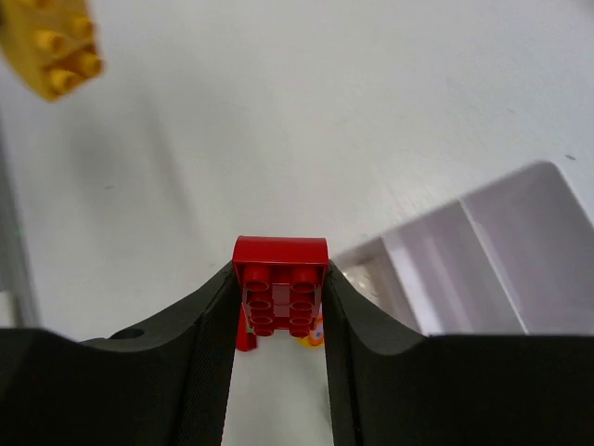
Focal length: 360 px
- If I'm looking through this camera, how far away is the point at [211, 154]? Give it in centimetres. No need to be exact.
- 39 centimetres
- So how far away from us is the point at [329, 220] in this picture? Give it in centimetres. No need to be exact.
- 35 centimetres
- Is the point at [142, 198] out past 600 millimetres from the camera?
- no
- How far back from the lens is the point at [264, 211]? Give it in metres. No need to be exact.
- 0.37 metres
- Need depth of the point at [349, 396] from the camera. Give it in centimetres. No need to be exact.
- 7 centimetres
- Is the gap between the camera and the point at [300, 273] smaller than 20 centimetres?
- yes
